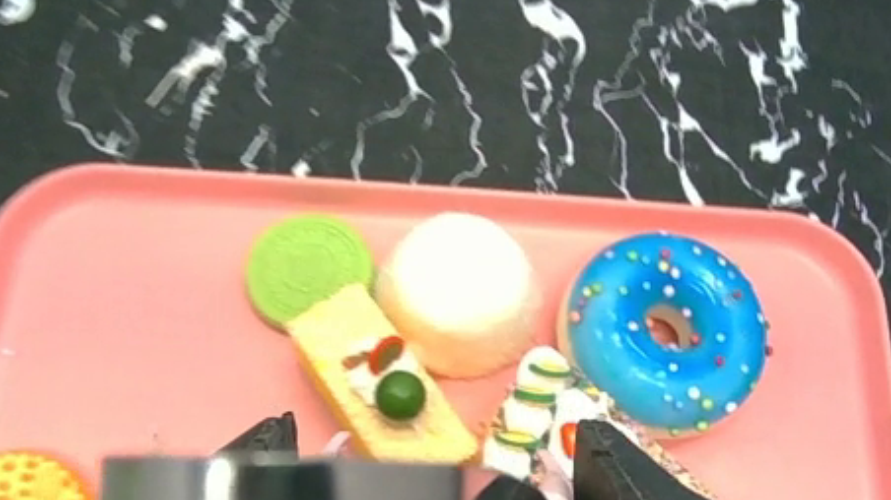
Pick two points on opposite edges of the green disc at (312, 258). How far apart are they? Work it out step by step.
Actual span ~ 4.2 cm
Edge pixels: (247, 288), (360, 237)
Span in the image = sqrt((360 - 247)**2 + (288 - 237)**2) = 124 px
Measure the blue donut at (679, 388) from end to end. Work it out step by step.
Actual span ~ 6.4 cm
Edge pixels: (595, 259), (743, 400)
Span in the image = sqrt((743 - 595)**2 + (400 - 259)**2) = 204 px
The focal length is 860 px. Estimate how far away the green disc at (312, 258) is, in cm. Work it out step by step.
Depth = focal length * actual span / span in the image = 860 * 4.2 / 124 = 29.1 cm
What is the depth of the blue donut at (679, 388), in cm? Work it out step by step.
Depth = focal length * actual span / span in the image = 860 * 6.4 / 204 = 27.0 cm
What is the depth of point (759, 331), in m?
0.274
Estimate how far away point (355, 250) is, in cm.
29.3
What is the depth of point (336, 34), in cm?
34.0
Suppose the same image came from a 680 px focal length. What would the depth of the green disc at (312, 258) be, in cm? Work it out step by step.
Depth = focal length * actual span / span in the image = 680 * 4.2 / 124 = 23.0 cm
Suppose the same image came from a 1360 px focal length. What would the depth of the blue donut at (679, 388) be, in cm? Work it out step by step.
Depth = focal length * actual span / span in the image = 1360 * 6.4 / 204 = 42.7 cm
